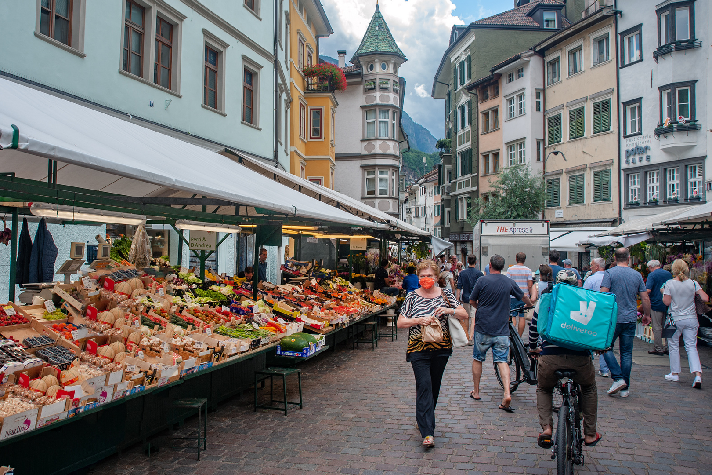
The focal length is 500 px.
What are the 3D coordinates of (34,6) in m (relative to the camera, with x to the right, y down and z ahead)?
(-5.94, -4.27, 9.20)

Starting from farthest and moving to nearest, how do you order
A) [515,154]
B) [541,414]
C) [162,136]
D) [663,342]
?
[515,154], [663,342], [162,136], [541,414]

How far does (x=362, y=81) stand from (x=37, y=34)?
27.4 metres

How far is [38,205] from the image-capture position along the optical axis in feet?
18.2

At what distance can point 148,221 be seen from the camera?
1020 cm

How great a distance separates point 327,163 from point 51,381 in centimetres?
2530

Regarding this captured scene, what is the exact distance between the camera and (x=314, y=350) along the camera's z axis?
7.48 meters

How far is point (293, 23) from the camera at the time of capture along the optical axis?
23.0m

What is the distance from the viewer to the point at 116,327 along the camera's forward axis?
558 cm

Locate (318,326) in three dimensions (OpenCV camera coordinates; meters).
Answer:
(-0.65, 1.53, 8.60)

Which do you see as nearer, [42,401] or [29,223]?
[42,401]

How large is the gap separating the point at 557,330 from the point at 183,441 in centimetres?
410

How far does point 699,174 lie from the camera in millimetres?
21594

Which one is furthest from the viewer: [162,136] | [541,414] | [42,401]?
[162,136]

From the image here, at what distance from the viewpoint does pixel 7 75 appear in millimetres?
8656

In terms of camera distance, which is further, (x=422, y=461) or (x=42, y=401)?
(x=422, y=461)

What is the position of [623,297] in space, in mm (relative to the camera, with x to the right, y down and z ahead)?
(3973, 892, 7391)

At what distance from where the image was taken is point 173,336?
585cm

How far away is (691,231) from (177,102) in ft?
44.0

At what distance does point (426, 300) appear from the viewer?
5488mm

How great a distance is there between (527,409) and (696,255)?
10.2 m

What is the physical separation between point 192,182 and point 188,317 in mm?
2297
